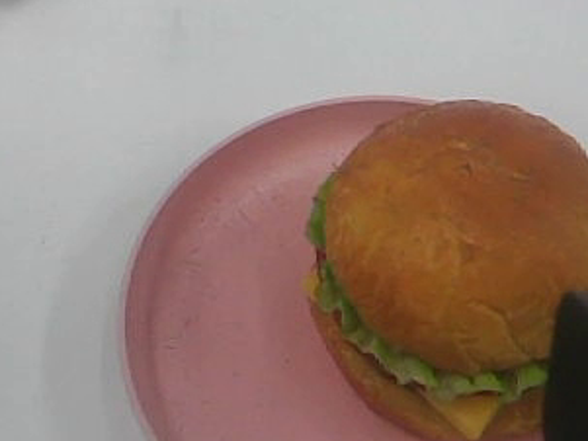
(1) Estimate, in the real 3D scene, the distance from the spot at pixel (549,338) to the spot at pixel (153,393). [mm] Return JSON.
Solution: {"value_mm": 151}
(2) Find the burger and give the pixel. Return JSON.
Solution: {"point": [469, 262]}
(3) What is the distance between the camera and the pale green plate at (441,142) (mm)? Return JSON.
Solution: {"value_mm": null}
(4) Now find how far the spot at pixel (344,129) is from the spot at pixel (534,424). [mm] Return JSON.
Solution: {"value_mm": 153}
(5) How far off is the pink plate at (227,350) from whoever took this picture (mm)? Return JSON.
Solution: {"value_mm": 400}
